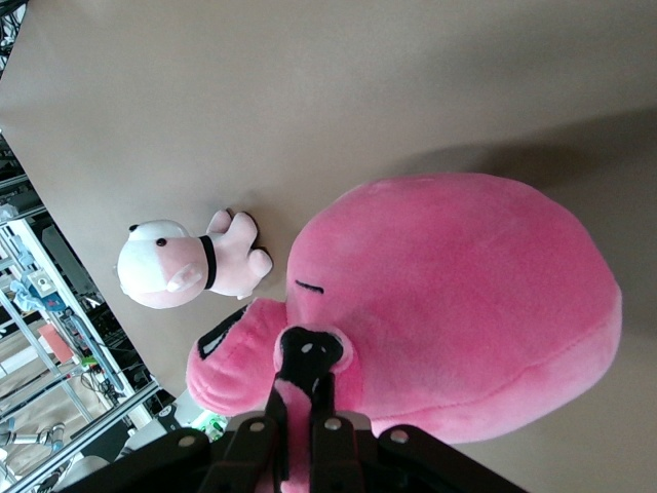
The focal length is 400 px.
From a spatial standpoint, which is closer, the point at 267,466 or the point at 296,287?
the point at 267,466

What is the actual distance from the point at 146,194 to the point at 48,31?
0.322 metres

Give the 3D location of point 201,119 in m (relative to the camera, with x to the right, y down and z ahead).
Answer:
(-0.167, -0.166, 0.511)

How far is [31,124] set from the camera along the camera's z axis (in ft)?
3.522

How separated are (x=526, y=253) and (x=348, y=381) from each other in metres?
0.100

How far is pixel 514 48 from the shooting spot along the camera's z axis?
0.247m

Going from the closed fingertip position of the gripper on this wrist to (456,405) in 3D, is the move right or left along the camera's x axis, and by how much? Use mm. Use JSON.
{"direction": "right", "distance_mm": 63}

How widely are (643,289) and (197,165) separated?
53.1 cm

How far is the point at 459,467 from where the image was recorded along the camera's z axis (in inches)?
3.77

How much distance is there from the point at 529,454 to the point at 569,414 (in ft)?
0.298

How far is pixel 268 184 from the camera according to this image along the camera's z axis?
48.4 cm

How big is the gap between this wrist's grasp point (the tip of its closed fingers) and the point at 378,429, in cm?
3.7

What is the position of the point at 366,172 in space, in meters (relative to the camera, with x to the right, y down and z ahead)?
(0.034, -0.071, 0.373)

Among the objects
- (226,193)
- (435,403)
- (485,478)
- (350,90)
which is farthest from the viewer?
(226,193)

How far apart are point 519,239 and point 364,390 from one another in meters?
0.099

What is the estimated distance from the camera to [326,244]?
0.690ft

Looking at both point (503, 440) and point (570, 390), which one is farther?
point (503, 440)

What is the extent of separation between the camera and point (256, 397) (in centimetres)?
19.7

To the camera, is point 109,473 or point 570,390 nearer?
point 109,473

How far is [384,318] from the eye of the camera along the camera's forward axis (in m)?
0.182

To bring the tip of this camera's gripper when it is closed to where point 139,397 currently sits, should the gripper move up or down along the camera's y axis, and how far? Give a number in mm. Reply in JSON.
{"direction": "down", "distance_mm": 581}

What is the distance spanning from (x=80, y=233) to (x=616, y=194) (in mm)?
1458

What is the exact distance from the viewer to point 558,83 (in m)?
0.240

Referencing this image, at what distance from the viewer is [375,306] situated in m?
0.186

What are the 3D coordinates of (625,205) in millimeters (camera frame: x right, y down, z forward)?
(186, -27, 248)

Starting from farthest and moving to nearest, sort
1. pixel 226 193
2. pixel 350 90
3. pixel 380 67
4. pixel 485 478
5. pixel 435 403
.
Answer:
pixel 226 193, pixel 350 90, pixel 380 67, pixel 435 403, pixel 485 478

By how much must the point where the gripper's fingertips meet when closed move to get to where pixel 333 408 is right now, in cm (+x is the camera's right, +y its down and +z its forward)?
(1.2, -0.7, -3.3)
